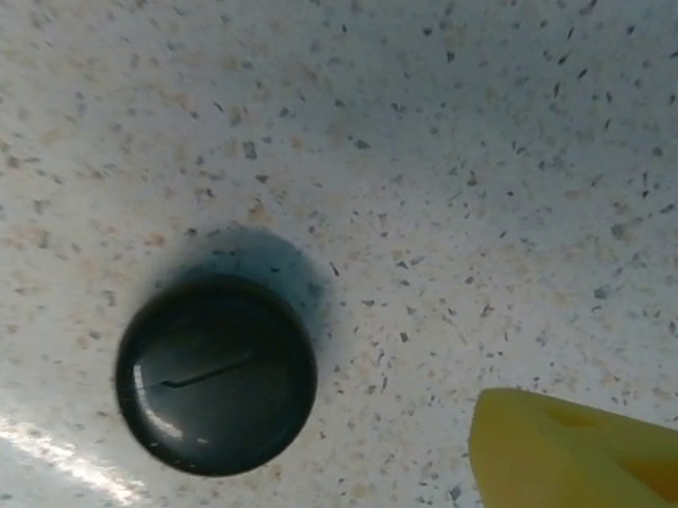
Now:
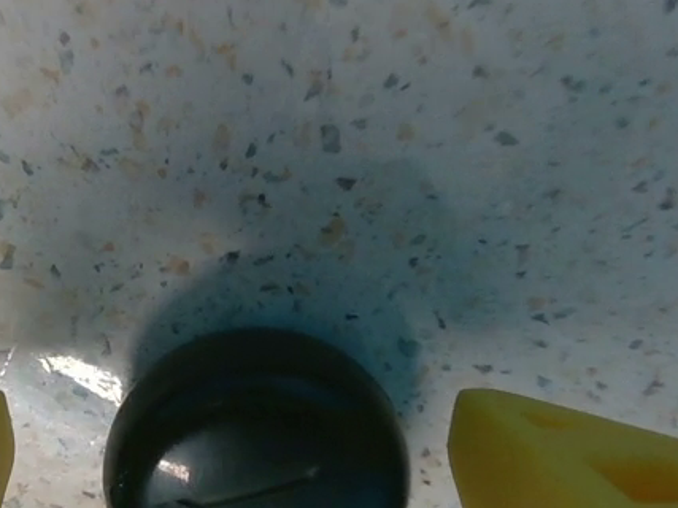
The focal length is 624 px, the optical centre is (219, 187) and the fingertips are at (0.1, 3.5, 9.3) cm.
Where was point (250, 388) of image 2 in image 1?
[205, 304]
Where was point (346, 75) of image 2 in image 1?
[256, 109]
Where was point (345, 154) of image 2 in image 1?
[259, 160]
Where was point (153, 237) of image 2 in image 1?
[140, 221]
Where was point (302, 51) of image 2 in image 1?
[227, 96]
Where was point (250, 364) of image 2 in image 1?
[205, 291]
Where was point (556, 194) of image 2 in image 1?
[399, 179]
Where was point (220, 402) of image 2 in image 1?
[186, 315]
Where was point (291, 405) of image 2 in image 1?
[232, 313]
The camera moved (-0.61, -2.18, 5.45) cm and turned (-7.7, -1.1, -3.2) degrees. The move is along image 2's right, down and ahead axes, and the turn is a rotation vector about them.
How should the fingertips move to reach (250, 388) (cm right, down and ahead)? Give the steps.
In image 1: (205, 304)
Lens distortion: small
Without the rotation = (205, 304) rotated by (7.7, 1.1, 3.2) degrees = (213, 218)
Shift in y = 218 - 388 = -170 px
Pixels from centre = 218 - 187 = 31 px
Depth = (focal length * move down - pixels from centre * move ahead) / shift = (624 * (-2.18) - 31 * 5.45) / (-170) = (-1360.32 - 168.95) / (-170) = -1529.27 / (-170) = 9.0 cm
Right of the camera = (x - centre x) * depth / focal length = (250 - 219) * 9.0 / 624 = 0.4 cm
Down from the camera = (y - centre y) * depth / focal length = (388 - 187) * 9.0 / 624 = 2.9 cm
From the fingertips = (right, down, depth) - fingertips = (0.4, 2.9, 9.0) - (0.1, 3.5, 9.3) = (0.3, -0.6, -0.3) cm
Is that point where the fingertips would close? yes
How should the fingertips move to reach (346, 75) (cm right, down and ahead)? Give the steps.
In image 1: (256, 109)
Lens distortion: small
Without the rotation = (256, 109) rotated by (7.7, 1.1, 3.2) degrees = (276, 24)
Shift in x = 276 - 346 = -70 px
Pixels from centre = 276 - 219 = 57 px
Depth = (focal length * move right - pixels from centre * move ahead) / shift = (624 * (-0.61) - 57 * 5.45) / (-70) = (-380.64 - 310.65) / (-70) = -691.29 / (-70) = 9.9 cm
Right of the camera = (x - centre x) * depth / focal length = (346 - 219) * 9.9 / 624 = 2.0 cm
Down from the camera = (y - centre y) * depth / focal length = (75 - 187) * 9.9 / 624 = -1.8 cm
From the fingertips = (right, down, depth) - fingertips = (2.0, -1.8, 9.9) - (0.1, 3.5, 9.3) = (1.9, -5.3, 0.6) cm
Is that point where the fingertips would close? no
